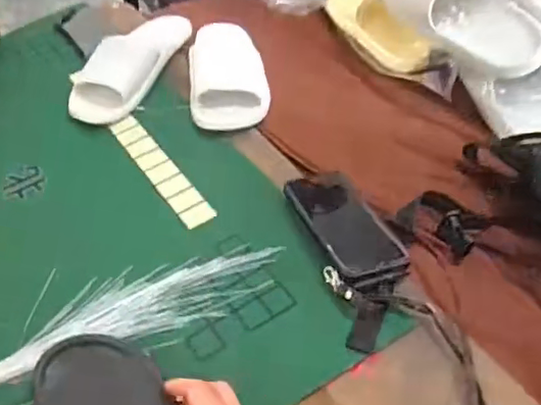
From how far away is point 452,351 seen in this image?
0.556 metres

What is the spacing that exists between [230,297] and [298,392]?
0.118m

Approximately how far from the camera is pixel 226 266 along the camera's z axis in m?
0.643

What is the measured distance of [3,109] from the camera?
87.1 cm

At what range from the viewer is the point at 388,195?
29.20 inches

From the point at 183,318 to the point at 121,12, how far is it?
2.259 feet

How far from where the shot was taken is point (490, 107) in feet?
2.606

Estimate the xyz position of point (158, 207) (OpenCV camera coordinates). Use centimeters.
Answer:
(-14.3, 0.6, 75.2)

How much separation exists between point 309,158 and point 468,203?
0.198m

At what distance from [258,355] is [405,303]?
0.149m

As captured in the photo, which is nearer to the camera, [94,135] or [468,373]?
[468,373]

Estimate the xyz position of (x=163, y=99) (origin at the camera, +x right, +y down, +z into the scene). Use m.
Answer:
(-0.159, -0.154, 0.874)

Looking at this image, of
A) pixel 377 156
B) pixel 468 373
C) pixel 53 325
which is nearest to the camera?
pixel 468 373

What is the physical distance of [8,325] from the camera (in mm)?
639

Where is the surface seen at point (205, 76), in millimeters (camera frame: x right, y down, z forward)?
(-92, -177, 828)

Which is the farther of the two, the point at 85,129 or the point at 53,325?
the point at 85,129

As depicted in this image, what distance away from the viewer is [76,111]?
84.3 cm

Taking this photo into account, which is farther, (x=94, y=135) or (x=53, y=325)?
(x=94, y=135)

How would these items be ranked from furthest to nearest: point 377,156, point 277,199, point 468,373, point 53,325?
point 377,156 → point 277,199 → point 53,325 → point 468,373

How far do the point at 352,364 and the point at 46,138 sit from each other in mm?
520

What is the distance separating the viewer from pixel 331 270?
617 millimetres

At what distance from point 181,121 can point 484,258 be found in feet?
1.400

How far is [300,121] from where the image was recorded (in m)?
0.820
